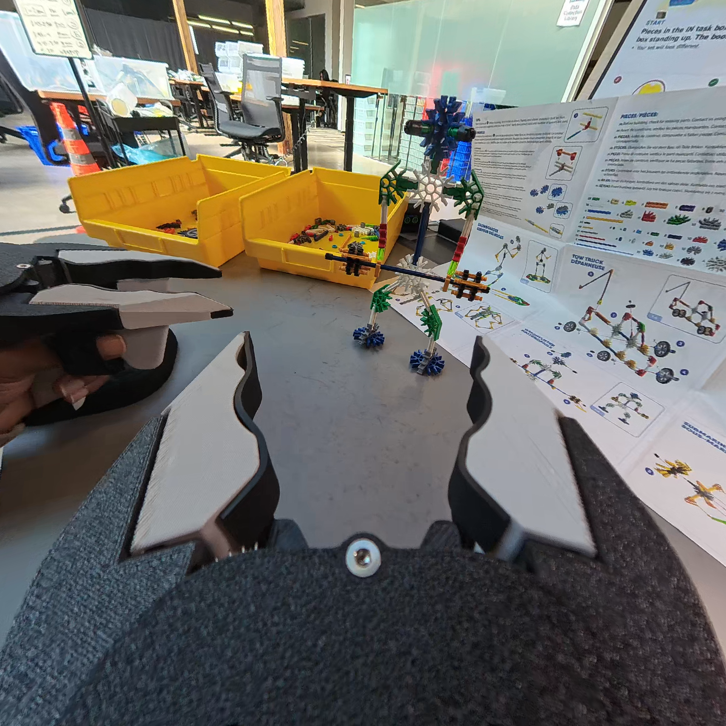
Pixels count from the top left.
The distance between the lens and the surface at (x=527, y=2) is 3027 millimeters.
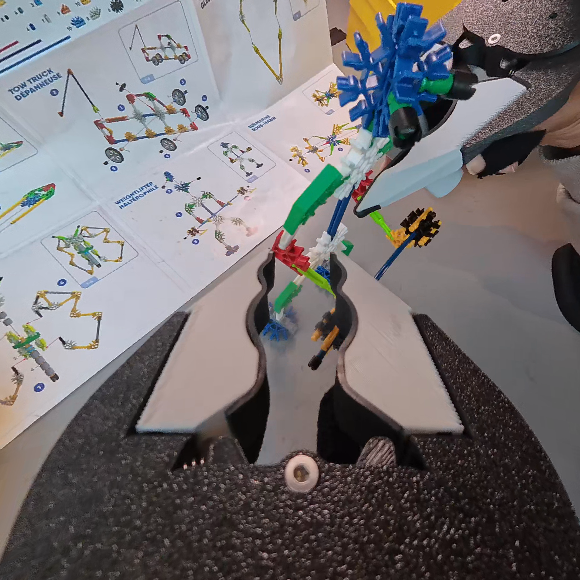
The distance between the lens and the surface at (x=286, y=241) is 154 millimeters.
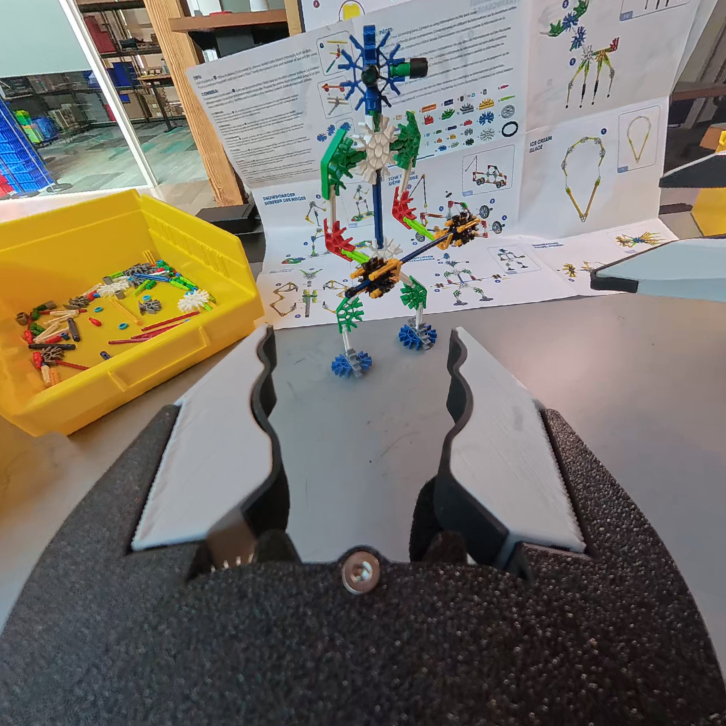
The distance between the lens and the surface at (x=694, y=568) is 181 millimeters.
